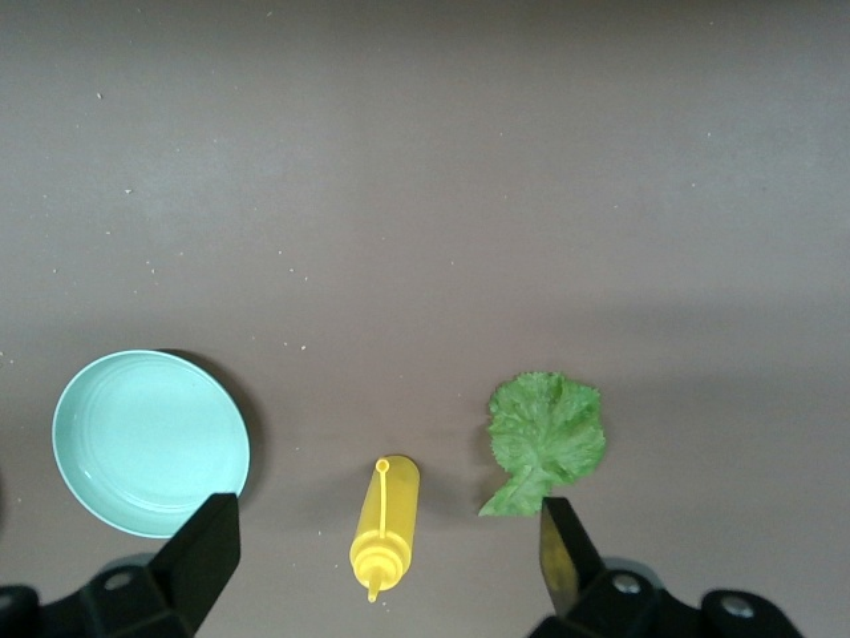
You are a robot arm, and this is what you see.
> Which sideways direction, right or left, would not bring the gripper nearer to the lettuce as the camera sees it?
left
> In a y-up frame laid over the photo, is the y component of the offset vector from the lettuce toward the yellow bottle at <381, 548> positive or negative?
negative
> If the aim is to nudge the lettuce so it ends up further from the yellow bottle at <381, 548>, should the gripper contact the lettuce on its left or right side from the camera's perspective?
left
